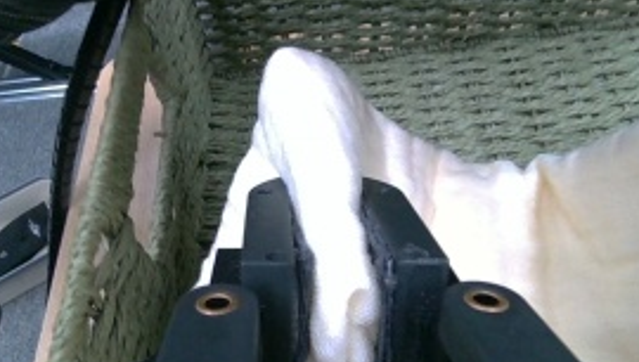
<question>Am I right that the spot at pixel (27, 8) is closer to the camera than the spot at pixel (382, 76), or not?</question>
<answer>yes</answer>
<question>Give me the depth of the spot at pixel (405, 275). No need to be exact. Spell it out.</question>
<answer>eight centimetres</answer>
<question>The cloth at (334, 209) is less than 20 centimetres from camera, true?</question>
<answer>yes</answer>
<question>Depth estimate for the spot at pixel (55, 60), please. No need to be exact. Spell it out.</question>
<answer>one hundred thirty-one centimetres</answer>
